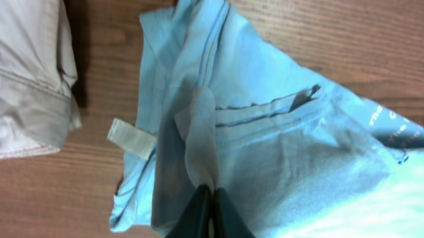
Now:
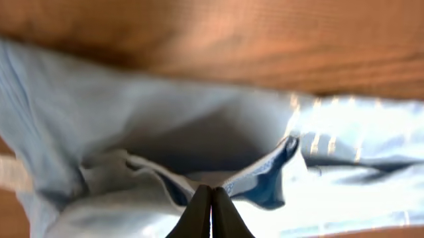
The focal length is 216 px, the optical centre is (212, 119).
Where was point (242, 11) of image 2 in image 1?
[323, 53]
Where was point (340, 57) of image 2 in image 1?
[396, 94]
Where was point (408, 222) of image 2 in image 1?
out of view
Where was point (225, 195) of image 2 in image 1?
on the gripper
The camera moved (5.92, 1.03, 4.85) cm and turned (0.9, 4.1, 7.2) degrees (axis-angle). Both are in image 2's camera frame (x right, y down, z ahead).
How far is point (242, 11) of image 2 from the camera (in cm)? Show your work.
Same point in image 1: (323, 53)
Lens distortion: small
With the camera's turn undone = (323, 53) rotated by (-0.9, -4.1, -7.2) degrees = (295, 47)
Shift in x = 295 - 242 = 53 px
Pixels from centre = 295 - 212 = 83 px
Depth = (focal length * move right - pixels from centre * move ahead) / shift = (216 * 5.92 - 83 * 4.85) / 53 = (1278.72 - 402.55) / 53 = 876.17 / 53 = 16.5 cm
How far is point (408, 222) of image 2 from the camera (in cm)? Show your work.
Same point in image 1: out of view, so can't triangulate
Estimated depth ≈ 29.3 cm
